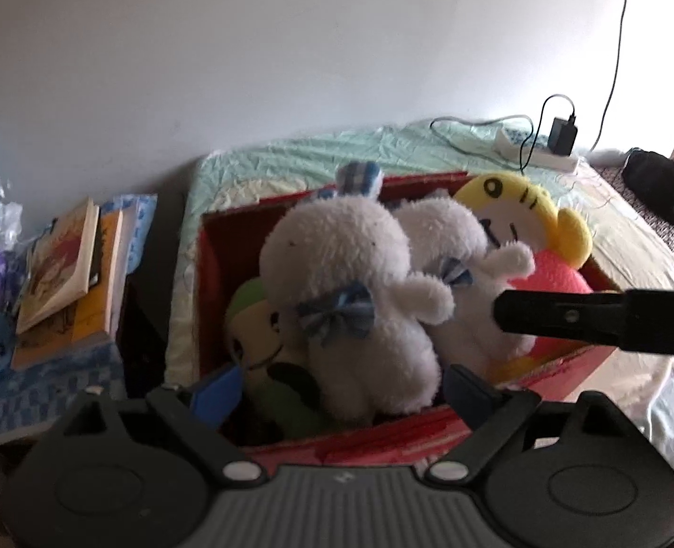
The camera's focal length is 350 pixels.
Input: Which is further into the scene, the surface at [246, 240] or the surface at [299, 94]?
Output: It's the surface at [299, 94].
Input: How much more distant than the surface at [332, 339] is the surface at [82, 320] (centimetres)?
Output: Estimated 17.6 centimetres.
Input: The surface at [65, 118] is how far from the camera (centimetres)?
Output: Close to 44.6 centimetres.
